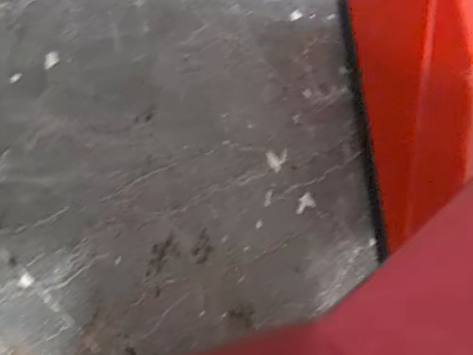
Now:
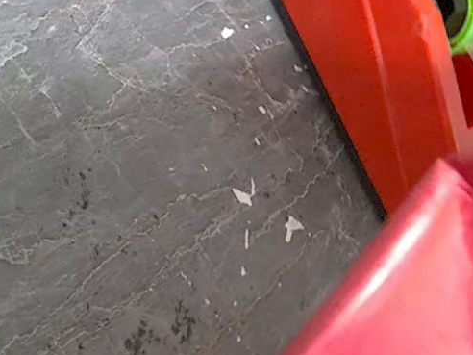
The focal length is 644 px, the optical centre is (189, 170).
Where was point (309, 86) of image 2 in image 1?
[348, 88]
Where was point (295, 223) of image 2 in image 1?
[309, 200]
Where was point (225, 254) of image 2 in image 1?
[248, 204]
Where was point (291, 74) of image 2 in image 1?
[337, 72]
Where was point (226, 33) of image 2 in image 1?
[295, 15]
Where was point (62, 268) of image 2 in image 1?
[118, 164]
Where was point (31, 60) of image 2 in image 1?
out of view
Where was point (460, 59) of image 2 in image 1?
out of view
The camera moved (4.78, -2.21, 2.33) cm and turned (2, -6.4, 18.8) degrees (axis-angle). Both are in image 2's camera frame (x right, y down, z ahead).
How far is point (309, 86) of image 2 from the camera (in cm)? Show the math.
Same point in image 1: (348, 88)
Lens distortion: small, but non-square pixels can throw off triangulation
Depth by eye ≈ 30.4 cm
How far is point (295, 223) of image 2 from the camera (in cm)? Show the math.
Same point in image 1: (309, 200)
Lens distortion: small
Without the rotation = (309, 200) rotated by (-2, 6.4, -18.8) degrees = (391, 170)
Disparity in x = 391 - 295 = 96 px
Pixels from centre = 391 - 189 = 202 px
Depth = (focal length · move right - pixels from centre · move ahead) / disparity = (644 · 4.78 - 202 · 2.33) / 96 = (3078.32 - 470.66) / 96 = 2607.66 / 96 = 27.2 cm
